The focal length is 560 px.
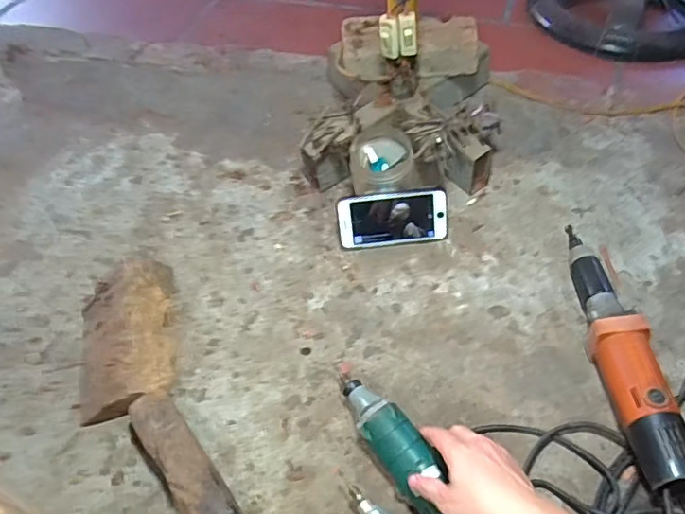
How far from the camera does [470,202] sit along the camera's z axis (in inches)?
34.40

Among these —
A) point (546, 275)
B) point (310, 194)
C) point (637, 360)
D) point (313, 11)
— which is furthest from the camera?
point (313, 11)

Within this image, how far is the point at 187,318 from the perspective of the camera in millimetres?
785

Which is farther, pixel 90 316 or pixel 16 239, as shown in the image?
pixel 16 239

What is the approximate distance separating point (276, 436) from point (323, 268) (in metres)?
0.254

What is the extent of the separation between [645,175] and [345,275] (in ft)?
1.694

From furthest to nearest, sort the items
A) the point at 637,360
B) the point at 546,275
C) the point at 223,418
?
the point at 546,275 > the point at 223,418 > the point at 637,360

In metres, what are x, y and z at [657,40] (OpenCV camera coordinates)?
(0.718, -0.494, 1.220)

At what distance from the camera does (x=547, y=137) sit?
951 mm

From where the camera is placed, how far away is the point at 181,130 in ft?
3.449

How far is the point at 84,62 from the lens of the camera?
1186mm

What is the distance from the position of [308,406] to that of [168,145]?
0.582 meters

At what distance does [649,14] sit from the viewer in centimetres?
126.5

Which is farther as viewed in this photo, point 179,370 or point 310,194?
point 310,194

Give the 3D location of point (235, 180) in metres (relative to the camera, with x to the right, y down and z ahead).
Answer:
(-0.178, -0.128, 0.956)

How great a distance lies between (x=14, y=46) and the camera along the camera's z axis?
1.215 metres

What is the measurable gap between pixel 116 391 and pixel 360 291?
33.1 centimetres

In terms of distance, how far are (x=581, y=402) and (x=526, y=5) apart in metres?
1.110

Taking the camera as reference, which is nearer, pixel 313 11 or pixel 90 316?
pixel 90 316

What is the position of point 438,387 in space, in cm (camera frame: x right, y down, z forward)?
(12.0, 16.2, 68.3)

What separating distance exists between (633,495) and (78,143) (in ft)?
3.414

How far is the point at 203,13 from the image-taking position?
1.553m

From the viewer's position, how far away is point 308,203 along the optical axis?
0.909 meters
